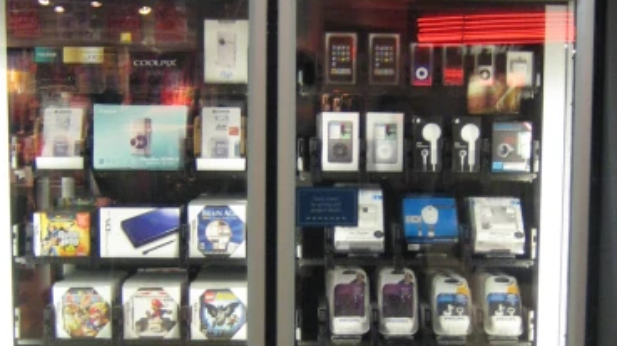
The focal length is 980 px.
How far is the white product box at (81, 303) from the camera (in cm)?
277.9
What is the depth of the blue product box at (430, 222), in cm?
276.8
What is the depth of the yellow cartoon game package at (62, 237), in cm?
273.0
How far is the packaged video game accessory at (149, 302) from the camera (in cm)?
278.5
